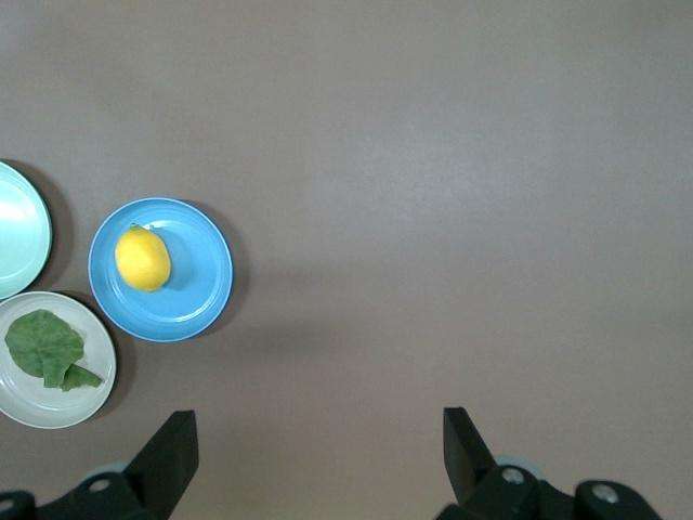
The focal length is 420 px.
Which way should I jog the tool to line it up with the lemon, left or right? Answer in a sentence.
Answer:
To center on the lemon, the arm must translate left.
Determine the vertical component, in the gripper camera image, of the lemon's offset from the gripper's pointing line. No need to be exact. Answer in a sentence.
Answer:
Measured in the wrist cam image, the lemon's vertical distance from the end effector's aim line is 21 mm up.
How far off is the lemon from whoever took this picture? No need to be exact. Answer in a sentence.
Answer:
The image puts the lemon at a depth of 524 mm.
